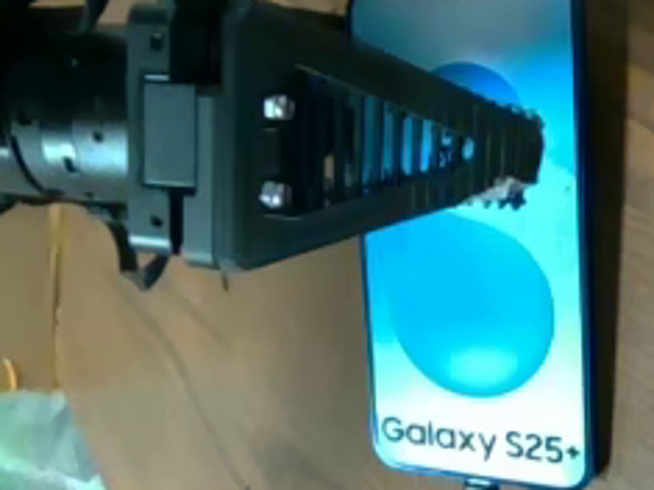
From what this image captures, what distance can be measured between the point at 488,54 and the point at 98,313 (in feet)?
1.939

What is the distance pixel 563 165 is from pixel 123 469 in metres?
0.577

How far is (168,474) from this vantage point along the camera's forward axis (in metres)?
0.645

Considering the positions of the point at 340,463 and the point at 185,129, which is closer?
the point at 185,129

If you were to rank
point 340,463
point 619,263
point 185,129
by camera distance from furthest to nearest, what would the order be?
point 340,463
point 619,263
point 185,129

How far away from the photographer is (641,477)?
0.253 metres

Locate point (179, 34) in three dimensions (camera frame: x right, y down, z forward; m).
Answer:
(-0.035, -0.051, 0.223)

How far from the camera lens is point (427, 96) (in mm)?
213

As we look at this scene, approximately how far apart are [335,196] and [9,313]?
2.594 ft

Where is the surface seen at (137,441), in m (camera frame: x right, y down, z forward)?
(-0.145, 0.152, 0.706)

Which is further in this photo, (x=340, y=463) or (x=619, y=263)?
(x=340, y=463)

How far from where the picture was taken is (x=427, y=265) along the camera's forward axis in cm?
28.6

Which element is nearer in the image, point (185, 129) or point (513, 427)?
point (185, 129)

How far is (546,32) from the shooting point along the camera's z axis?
25.4 cm

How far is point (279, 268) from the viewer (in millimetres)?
464

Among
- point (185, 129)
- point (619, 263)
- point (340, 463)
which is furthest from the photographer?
point (340, 463)

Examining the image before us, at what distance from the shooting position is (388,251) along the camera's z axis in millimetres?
295

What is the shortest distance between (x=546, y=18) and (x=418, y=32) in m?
0.043

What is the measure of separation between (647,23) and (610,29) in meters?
0.014

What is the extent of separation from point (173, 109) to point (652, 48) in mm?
131

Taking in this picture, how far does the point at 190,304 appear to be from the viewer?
0.587 metres

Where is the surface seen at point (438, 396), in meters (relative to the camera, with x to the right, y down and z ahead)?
(0.036, 0.049, 0.289)

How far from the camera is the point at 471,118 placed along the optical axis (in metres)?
0.217
